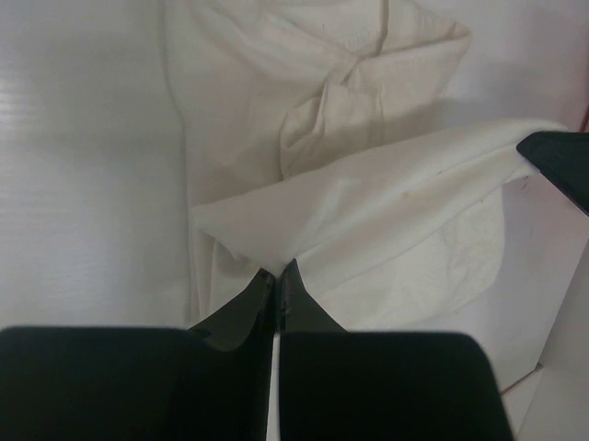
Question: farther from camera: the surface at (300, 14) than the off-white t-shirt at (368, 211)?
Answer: Yes.

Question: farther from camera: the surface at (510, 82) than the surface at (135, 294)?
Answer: Yes.

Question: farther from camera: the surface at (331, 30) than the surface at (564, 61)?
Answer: No.

